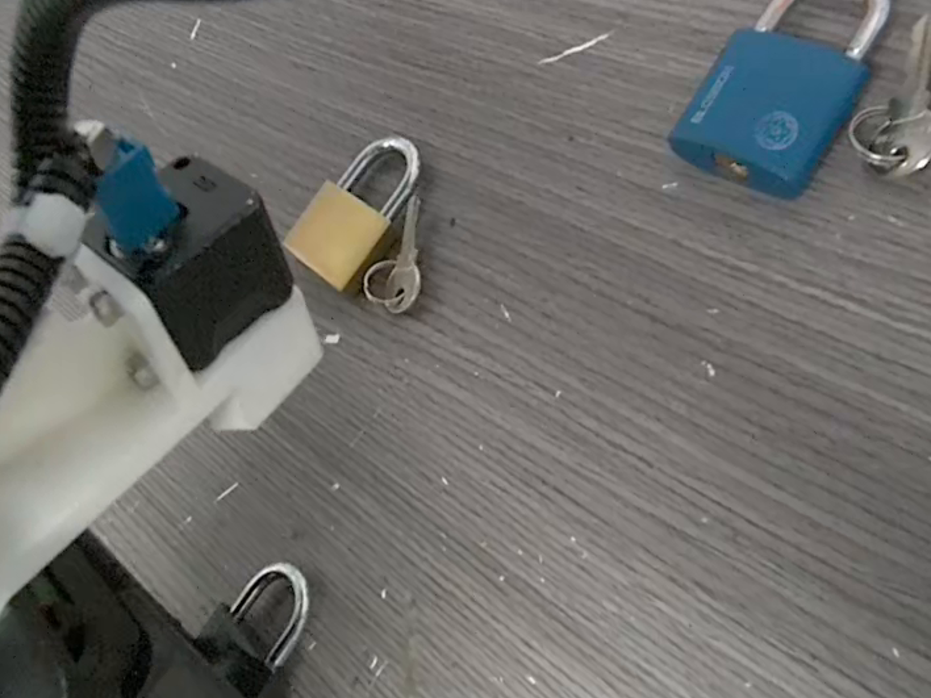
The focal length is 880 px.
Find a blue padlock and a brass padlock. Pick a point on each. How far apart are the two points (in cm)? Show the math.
Blue padlock: at (767, 112), depth ≈ 22.8 cm
Brass padlock: at (337, 237), depth ≈ 29.2 cm
Offset across the image ≈ 11.9 cm
Depth offset = 29.2 − 22.8 = 6.4 cm
Distance = √(offset across the image² + depth offset²) = √(11.9² + 6.4²) = 13.5 cm
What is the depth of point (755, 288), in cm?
22.8
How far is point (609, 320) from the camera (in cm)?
24.4
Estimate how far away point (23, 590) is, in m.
0.17
